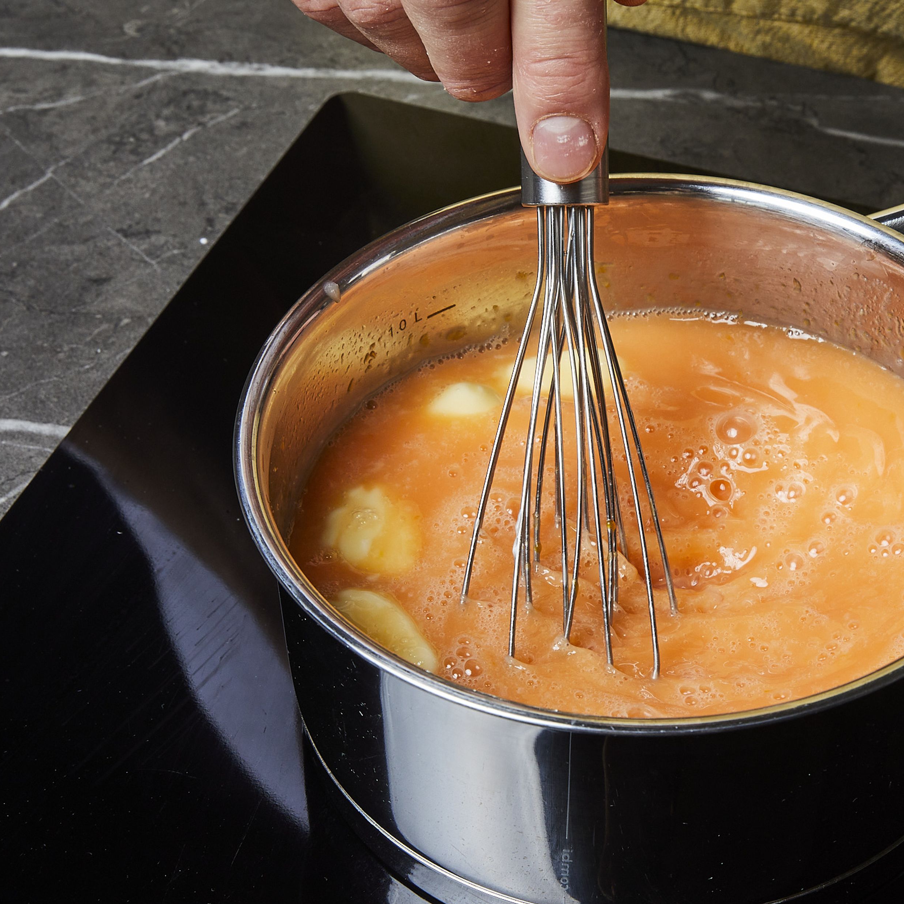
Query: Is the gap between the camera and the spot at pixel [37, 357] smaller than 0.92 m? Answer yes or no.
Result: Yes
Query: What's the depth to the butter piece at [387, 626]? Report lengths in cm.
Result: 47.3 cm
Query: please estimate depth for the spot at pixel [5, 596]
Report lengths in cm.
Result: 51.4 cm
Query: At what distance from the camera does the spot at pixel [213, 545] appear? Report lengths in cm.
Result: 53.2 cm
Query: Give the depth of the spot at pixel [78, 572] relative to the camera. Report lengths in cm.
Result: 52.2 cm
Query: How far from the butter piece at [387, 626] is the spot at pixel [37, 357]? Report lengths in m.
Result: 0.196 m
